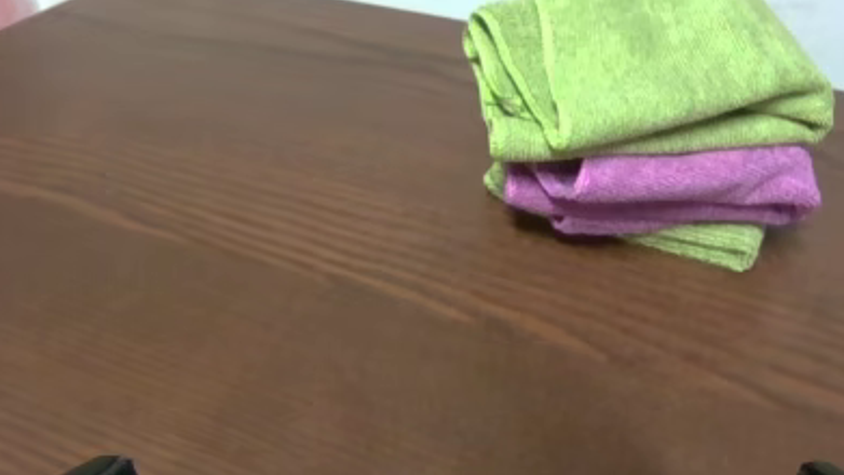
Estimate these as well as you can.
Operator: Between saying the lime-green cloth seen at 722,245 is on the photo's right and saying it is on the photo's left, which is accurate, the second or the first?
Robot: the first
Operator: If this photo were rotated 180 degrees, which side would the pink-purple cloth seen at 627,193 be on, left or right?
Robot: left
